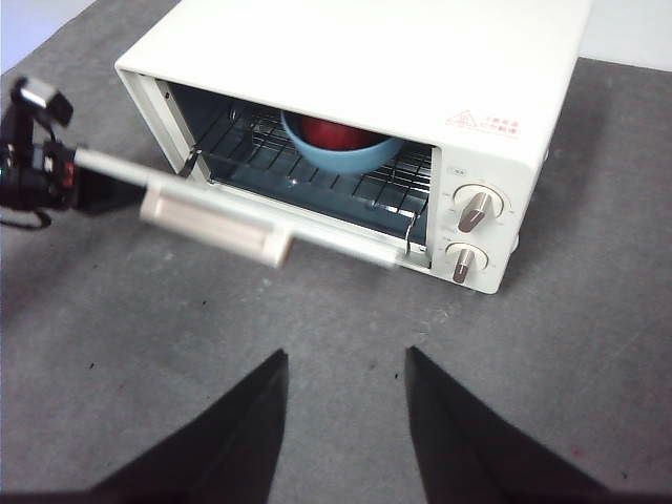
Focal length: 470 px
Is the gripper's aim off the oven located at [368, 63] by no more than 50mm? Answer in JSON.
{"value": false}
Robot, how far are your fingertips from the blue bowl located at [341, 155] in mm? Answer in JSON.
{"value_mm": 313}
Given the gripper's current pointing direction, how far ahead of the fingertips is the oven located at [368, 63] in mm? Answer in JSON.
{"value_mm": 299}
